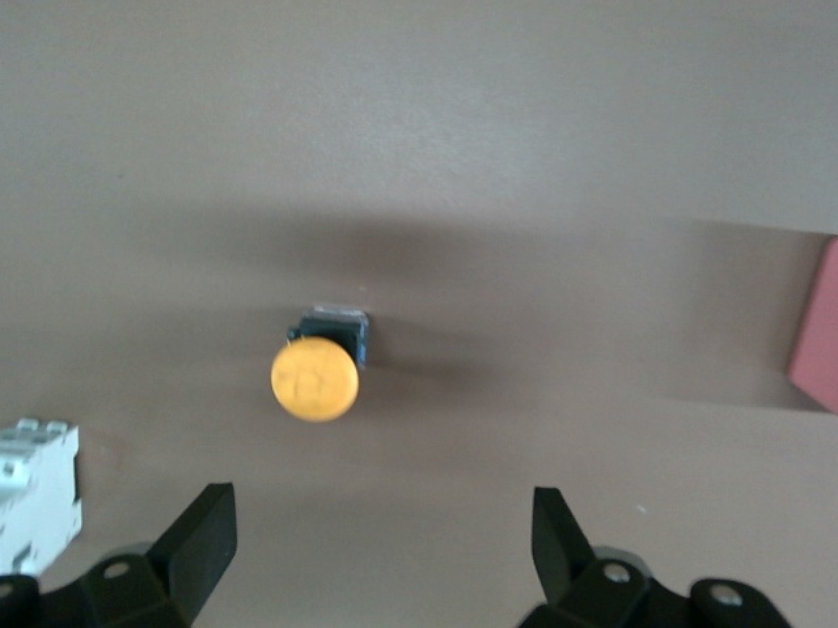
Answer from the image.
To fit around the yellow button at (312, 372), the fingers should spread 4.1 cm.
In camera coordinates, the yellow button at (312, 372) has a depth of 22.8 cm.
